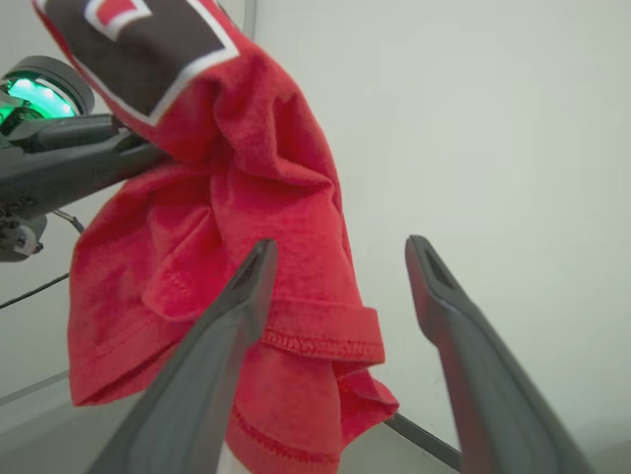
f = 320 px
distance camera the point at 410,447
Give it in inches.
24.7 inches.
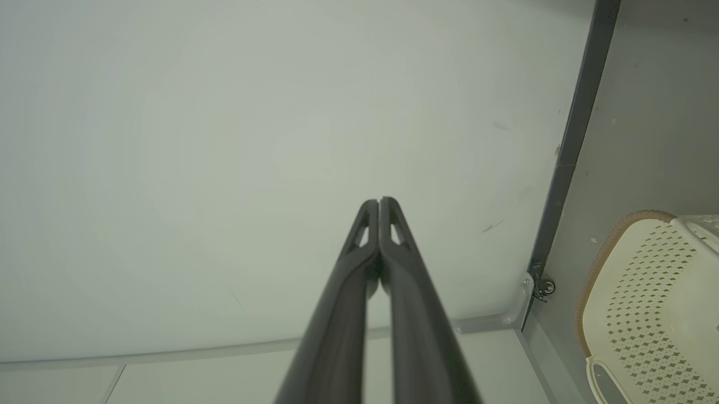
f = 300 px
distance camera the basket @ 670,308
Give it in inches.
16.6 inches.
